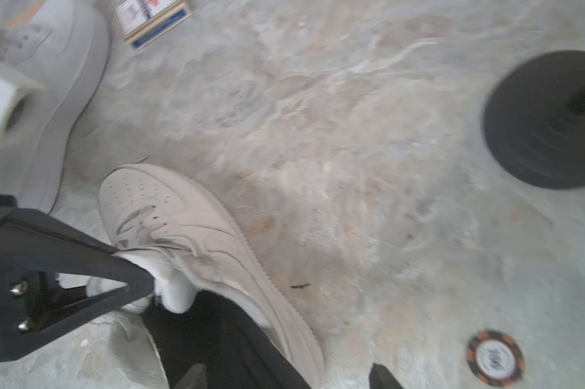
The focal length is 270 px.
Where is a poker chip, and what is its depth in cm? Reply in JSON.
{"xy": [495, 357], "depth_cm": 22.1}
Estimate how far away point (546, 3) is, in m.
0.265
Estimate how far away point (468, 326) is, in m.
0.231
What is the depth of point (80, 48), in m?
0.333
